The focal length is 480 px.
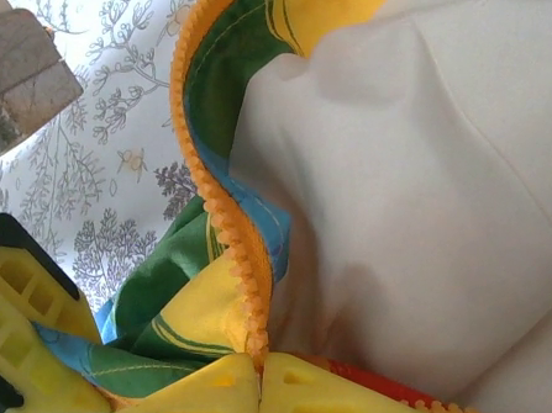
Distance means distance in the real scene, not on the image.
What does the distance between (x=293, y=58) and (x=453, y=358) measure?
3.87 inches

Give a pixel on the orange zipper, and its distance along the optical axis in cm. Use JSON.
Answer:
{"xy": [214, 199], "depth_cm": 11.3}

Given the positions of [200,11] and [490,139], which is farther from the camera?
[200,11]

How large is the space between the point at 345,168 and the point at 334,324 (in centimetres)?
4.0

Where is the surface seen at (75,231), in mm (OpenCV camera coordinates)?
(-101, 12, 237)

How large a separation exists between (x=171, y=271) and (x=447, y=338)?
91 millimetres

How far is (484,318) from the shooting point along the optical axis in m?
0.109

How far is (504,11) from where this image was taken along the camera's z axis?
0.352ft

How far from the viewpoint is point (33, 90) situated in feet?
0.307

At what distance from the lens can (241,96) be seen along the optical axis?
0.157 meters

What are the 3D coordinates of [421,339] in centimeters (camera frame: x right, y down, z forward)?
(3.3, 3.0, 11.2)

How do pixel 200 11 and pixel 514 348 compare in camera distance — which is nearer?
pixel 514 348

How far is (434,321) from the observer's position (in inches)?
4.34

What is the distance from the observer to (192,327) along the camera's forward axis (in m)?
0.120

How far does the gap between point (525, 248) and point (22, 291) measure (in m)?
0.135

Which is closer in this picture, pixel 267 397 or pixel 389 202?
pixel 267 397

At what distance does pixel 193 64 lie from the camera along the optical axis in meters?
0.148

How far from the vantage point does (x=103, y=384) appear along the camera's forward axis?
0.434ft
